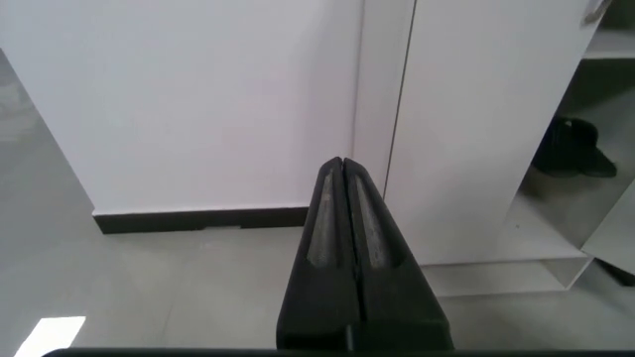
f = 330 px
> For this image, is the camera closer to the point at x=232, y=179 or not, when compared with the point at x=470, y=335?
no
> Which one's nearer, the point at x=464, y=225 or the point at x=178, y=277?
point at x=464, y=225
> Work out which of the point at x=511, y=64 and the point at x=252, y=145 is closer to the camera.
point at x=511, y=64
> Tell me the distance from the camera to the point at x=540, y=304. [centimetres]
65.6
> Work out how far the point at x=252, y=145 is from the point at x=178, y=277. [centimetres]
31.6
> dist the point at x=470, y=335 to the point at x=540, y=304, in centimetres?
18.1
> Any idea how far the point at x=232, y=179 is from the point at x=511, y=64, in centimetres?
55.0
